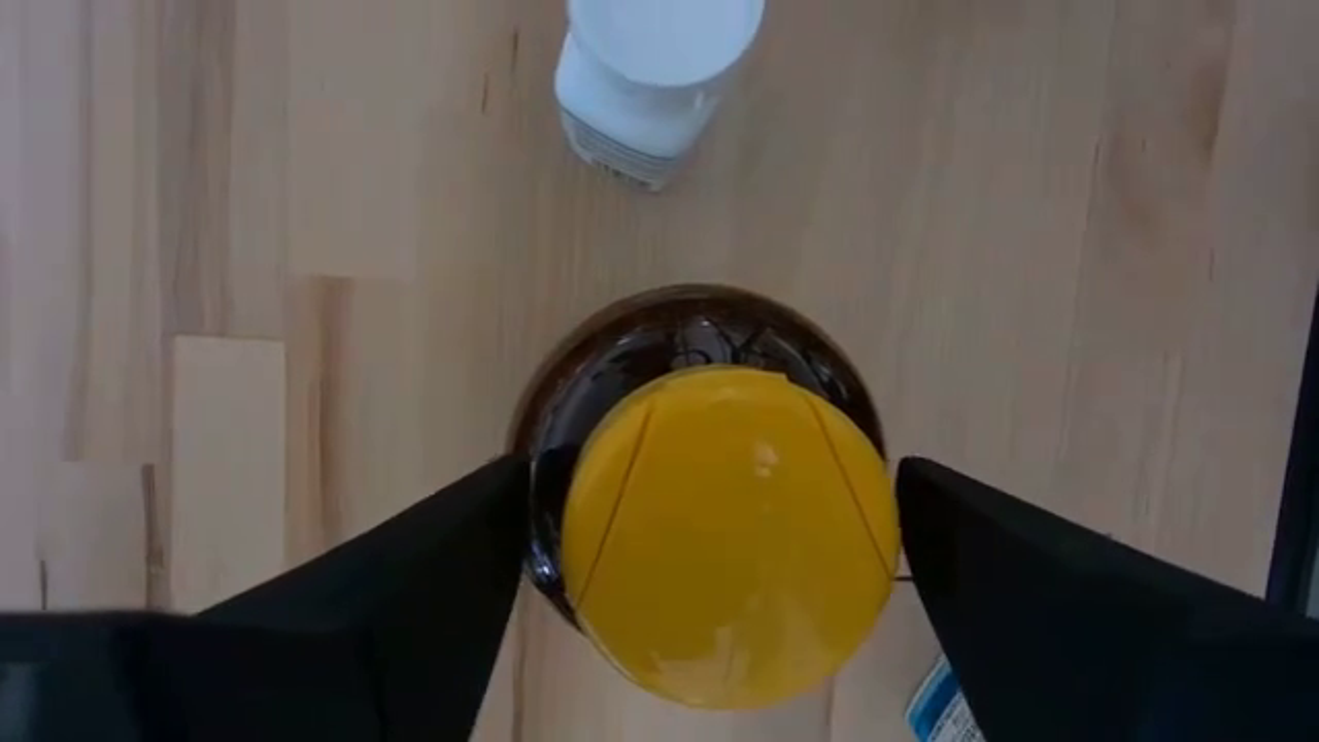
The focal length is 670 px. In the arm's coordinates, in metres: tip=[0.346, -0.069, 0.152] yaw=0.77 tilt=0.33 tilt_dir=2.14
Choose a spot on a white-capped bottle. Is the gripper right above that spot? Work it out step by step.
White-capped bottle: pixel (652, 50)
Where the gripper would land: (725, 494)
Offset right in the image ≈ -0.011 m
Offset up in the image ≈ 0.085 m
Image right, in the arm's axes = (cos(yaw), sin(yaw)) = (cos(0.77), sin(0.77)) = (0.718, 0.696)
Image up, in the arm's axes = (-sin(yaw), cos(yaw)) = (-0.696, 0.718)
Move = offset right * image right + offset up * image up = -0.011 * (0.718, 0.696) + 0.085 * (-0.696, 0.718) = (-0.067, 0.053) m
New position = tip + move = (0.346, -0.069) + (-0.067, 0.053) = (0.279, -0.016) m
Length of the move = sqrt((-0.067)^2 + 0.053^2) = 0.085 m
Lined up (within 0.02 m)? 0.085 >= 0.02, so no
